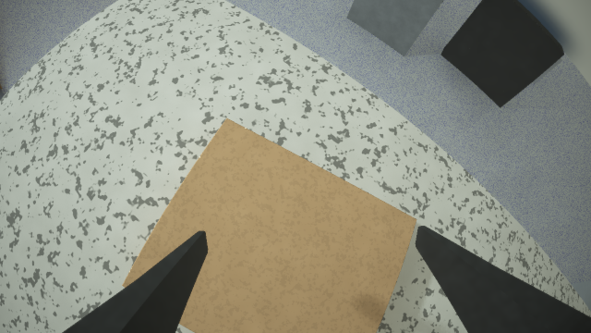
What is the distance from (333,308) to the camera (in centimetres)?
18.5

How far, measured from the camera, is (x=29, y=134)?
20.8cm

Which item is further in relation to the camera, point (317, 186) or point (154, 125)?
point (154, 125)

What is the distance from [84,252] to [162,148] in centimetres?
12.0

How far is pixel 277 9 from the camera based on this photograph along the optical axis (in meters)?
1.301

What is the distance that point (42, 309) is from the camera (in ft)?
0.505

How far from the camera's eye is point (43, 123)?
21.6cm

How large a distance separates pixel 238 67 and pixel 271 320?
24.5cm

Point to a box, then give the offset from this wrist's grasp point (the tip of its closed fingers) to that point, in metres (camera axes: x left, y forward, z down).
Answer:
(279, 242), offset (0.021, 0.067, 0.019)

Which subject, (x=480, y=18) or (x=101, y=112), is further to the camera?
(x=480, y=18)

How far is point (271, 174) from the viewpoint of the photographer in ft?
0.706

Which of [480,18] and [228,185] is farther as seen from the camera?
[480,18]

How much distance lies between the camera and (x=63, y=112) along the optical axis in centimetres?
22.6

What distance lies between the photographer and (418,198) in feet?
0.875

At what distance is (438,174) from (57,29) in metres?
1.844

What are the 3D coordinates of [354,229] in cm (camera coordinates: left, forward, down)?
(-4.6, 21.1, 4.9)

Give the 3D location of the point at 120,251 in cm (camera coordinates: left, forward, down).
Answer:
(14.7, 19.5, 7.1)

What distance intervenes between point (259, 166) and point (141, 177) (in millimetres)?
109
